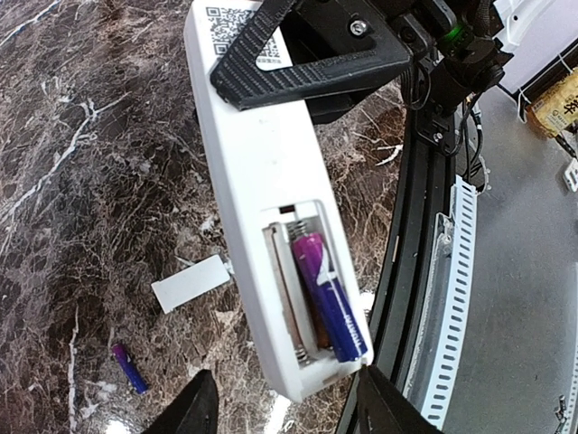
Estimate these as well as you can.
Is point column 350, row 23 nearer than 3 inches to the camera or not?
No.
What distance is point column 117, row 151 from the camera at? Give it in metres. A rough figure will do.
Somewhere near 0.26 metres.
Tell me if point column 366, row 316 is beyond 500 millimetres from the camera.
No.
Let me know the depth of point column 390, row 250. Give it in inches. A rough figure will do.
Roughly 12 inches from the viewpoint.
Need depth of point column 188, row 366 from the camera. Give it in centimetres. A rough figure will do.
I'd say 22 centimetres.
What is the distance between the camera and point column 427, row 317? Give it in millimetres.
It's 282 millimetres away.
